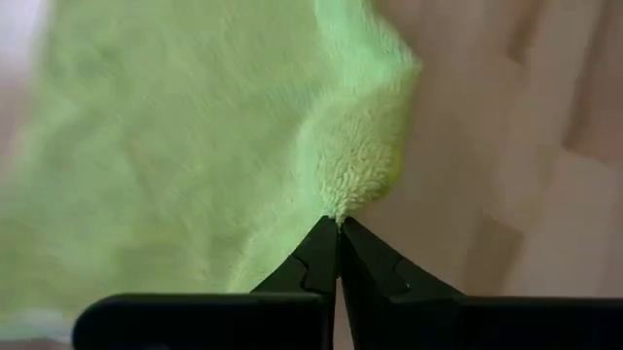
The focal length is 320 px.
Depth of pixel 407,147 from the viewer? approximately 232 mm
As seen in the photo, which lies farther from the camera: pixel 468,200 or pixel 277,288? pixel 468,200
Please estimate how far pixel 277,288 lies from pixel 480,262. approximately 194 mm
